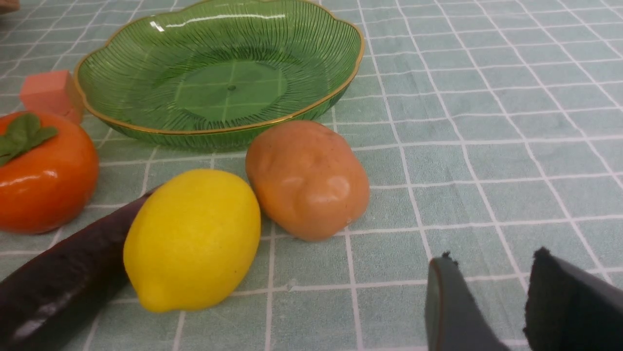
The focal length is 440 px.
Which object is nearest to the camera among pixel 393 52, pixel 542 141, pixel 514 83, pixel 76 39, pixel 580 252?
pixel 580 252

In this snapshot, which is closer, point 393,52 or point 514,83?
point 514,83

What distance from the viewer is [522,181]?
0.31 m

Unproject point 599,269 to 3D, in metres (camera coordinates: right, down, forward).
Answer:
(0.160, 0.049, 0.255)

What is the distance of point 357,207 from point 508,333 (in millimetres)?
102

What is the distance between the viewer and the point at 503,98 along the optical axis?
1.252 feet

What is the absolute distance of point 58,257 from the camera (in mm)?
230

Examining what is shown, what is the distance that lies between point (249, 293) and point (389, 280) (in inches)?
3.17

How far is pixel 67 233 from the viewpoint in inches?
11.61

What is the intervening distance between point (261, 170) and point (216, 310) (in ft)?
0.27

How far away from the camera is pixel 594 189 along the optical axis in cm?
30.0

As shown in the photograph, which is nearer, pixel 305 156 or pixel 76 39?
pixel 305 156

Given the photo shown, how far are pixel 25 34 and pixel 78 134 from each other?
34.4cm

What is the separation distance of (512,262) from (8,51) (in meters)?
0.56

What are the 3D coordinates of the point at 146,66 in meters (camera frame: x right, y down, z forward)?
(-0.171, -0.116, 0.437)

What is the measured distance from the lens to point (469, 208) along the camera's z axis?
0.961 feet

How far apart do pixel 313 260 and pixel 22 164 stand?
7.11 inches

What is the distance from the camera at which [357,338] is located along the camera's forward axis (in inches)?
9.13

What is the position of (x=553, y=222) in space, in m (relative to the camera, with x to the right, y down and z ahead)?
(0.147, 0.025, 0.281)

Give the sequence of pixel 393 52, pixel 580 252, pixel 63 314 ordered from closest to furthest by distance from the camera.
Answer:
pixel 63 314, pixel 580 252, pixel 393 52

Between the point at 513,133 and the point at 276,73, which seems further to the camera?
the point at 276,73

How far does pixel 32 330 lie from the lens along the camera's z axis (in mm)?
202

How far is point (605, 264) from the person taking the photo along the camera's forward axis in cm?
25.7
